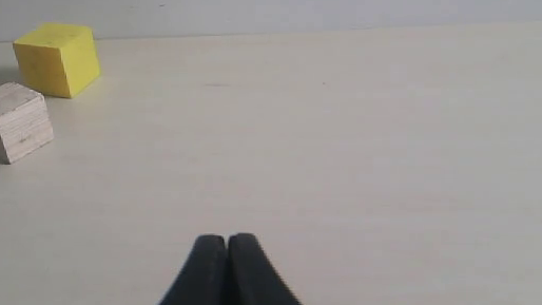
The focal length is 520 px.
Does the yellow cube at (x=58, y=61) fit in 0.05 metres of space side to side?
no

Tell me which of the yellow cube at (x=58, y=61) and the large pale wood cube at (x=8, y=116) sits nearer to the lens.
large pale wood cube

